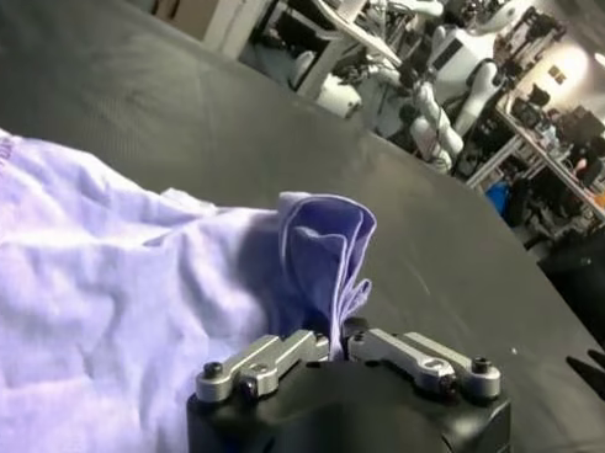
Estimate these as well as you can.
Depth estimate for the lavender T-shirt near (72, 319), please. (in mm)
190 millimetres
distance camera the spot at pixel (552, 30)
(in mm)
2325 millimetres
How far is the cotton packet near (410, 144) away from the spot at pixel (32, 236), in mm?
can't see any cotton packet
